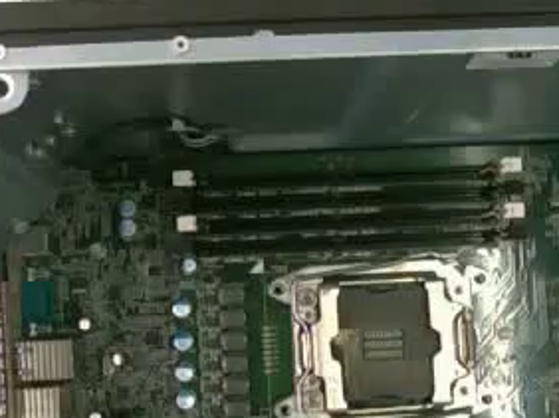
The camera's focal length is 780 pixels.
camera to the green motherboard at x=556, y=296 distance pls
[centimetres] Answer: approx. 36.7cm
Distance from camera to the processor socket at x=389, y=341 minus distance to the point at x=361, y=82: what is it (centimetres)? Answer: approx. 8.8cm
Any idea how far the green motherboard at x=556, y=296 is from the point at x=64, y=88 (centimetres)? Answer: approx. 24.7cm
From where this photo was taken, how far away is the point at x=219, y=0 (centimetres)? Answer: approx. 22.4cm
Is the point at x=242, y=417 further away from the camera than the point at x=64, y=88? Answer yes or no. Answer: yes
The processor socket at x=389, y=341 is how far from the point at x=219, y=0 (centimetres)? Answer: approx. 19.0cm
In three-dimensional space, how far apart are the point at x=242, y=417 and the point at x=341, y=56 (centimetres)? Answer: approx. 18.9cm
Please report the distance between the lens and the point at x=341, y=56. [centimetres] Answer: approx. 22.4cm
